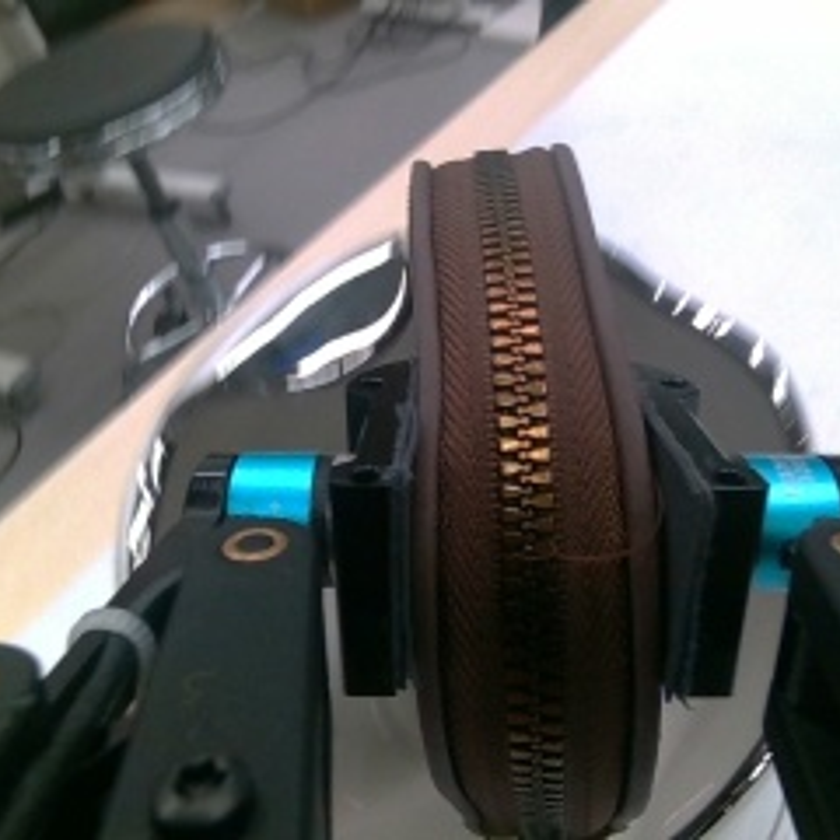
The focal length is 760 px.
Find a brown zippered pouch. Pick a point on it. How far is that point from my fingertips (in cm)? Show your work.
Where the fingertips would meet: pixel (513, 470), depth ≈ 11.4 cm
Brown zippered pouch: pixel (537, 519), depth ≈ 8.5 cm
Ahead = object depth − fingertip depth = 8.5 − 11.4 = -2.9 cm
Right of the fingertips ≈ 0.0 cm
Down from the fingertips ≈ 0.4 cm
Distance = √(ahead² + right² + down²) = √((-2.9)² + 0.0² + 0.4²) = 2.9 cm
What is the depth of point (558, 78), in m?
0.465
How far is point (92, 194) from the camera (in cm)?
183.6
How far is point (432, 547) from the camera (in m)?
0.086
